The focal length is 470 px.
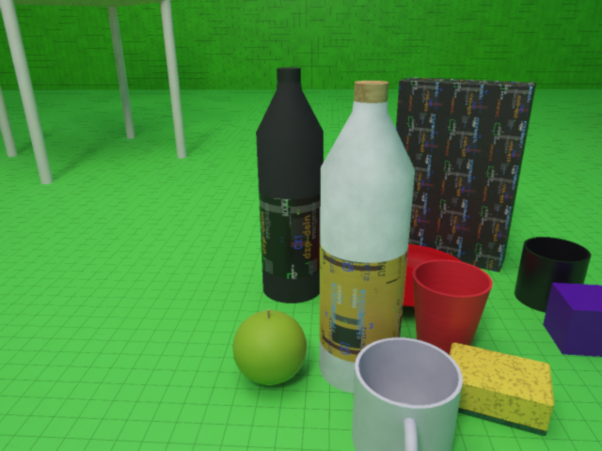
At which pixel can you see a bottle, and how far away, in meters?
(290, 193), 0.593 meters

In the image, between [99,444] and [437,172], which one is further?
[437,172]

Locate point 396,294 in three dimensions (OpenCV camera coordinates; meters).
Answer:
(0.094, 0.068, 0.460)

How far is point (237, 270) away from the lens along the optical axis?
74.9 cm

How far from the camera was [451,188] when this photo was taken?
0.727 meters

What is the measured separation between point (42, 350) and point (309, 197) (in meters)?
0.375

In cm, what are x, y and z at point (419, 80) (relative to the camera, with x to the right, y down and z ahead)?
(17.9, -22.0, 70.9)

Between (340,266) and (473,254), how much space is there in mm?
384

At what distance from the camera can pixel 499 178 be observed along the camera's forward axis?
68.6cm

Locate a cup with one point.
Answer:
(448, 311)

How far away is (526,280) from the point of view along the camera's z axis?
2.095 ft

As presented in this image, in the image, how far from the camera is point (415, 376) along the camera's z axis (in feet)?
1.504

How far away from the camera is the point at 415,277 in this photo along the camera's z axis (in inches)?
20.79

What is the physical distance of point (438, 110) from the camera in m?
0.697

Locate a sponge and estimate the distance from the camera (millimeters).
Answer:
[504, 388], 442 millimeters

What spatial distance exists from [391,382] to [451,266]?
0.172 m

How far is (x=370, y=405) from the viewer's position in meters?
0.387

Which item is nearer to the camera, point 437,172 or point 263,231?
point 263,231

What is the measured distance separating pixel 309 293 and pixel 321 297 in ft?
0.572

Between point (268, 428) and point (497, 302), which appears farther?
point (497, 302)
